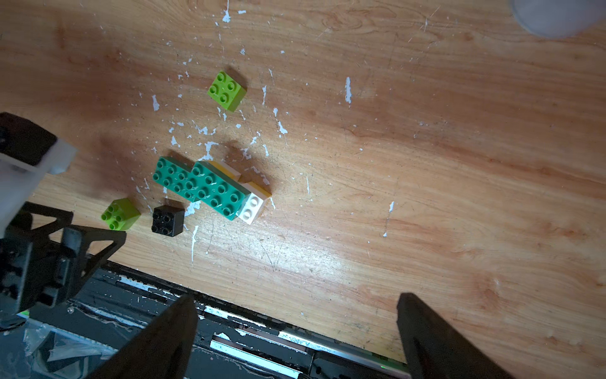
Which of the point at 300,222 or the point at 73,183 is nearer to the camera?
the point at 300,222

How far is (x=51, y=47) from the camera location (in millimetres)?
298

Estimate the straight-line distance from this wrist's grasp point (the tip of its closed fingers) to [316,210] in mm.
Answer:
177

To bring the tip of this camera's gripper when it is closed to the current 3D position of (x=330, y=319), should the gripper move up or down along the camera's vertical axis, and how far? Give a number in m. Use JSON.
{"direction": "down", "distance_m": 0.115}

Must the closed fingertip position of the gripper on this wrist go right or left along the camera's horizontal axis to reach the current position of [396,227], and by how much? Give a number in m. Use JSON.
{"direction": "right", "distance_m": 0.121}

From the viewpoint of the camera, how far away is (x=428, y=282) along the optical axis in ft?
0.848

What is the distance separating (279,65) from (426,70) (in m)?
0.170

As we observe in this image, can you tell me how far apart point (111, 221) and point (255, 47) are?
283mm

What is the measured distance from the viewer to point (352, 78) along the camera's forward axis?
25.0 cm

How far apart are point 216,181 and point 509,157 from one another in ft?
1.059

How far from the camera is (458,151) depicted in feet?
0.792

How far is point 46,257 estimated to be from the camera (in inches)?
7.61

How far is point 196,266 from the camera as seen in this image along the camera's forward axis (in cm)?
29.9

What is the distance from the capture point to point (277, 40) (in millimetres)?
257

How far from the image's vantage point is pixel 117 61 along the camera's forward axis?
28.7 centimetres

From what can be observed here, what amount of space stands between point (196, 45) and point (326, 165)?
0.218 m

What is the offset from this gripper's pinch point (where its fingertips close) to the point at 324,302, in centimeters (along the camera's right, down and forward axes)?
(3.7, 9.3, 18.3)

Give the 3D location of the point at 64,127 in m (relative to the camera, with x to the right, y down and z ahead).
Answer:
(-0.337, -0.078, 0.307)

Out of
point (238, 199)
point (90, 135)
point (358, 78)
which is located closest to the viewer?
point (238, 199)

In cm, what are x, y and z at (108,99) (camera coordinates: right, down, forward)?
(-26.1, -11.0, 29.4)

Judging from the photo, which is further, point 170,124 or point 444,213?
point 170,124

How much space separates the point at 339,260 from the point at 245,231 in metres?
0.129

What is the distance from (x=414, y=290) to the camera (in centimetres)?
26.2

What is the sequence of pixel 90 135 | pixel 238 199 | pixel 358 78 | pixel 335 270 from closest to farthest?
1. pixel 238 199
2. pixel 358 78
3. pixel 335 270
4. pixel 90 135

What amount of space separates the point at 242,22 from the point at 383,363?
0.443m

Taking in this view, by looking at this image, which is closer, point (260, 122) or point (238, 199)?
point (238, 199)

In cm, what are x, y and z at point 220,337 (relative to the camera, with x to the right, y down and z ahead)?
(-11.1, 20.8, 31.0)
